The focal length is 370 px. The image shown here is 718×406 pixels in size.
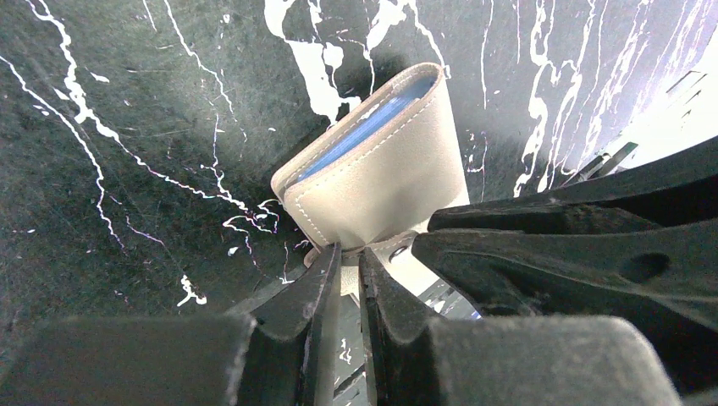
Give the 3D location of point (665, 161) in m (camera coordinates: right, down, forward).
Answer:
(0.085, -0.012, 0.098)

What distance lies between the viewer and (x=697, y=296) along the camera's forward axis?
68 millimetres

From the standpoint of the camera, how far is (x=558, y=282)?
93 mm

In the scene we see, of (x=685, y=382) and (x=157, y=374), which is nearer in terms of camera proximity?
(x=157, y=374)

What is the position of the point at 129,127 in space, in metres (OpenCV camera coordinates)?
(-0.056, -0.020, 0.091)

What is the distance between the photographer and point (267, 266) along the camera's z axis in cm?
14.1

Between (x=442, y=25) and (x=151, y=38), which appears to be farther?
(x=442, y=25)

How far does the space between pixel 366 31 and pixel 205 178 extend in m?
0.071

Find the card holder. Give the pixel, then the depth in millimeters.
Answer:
[381, 169], 127 millimeters

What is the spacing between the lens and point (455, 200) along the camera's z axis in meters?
0.168

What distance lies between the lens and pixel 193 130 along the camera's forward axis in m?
0.101

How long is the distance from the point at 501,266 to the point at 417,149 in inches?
1.95

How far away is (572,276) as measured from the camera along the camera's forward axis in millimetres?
88

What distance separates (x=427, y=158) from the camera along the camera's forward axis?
13.8 cm

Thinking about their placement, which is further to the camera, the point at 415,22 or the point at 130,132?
the point at 415,22

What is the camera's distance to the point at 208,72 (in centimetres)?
9.7

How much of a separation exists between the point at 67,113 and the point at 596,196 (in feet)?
0.454

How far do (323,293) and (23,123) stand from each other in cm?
7.6

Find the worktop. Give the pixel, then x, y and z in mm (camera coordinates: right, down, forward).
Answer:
(127, 127), at (-56, -20, 90)
